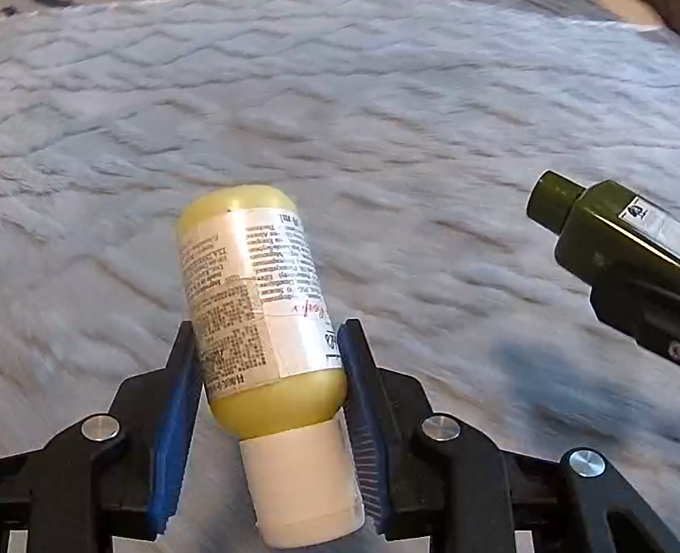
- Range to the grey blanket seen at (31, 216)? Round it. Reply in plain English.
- It's 9 inches away.
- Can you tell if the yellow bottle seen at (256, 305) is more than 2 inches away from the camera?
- yes
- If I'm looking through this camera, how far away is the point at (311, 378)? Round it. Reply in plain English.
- The depth is 4 inches.
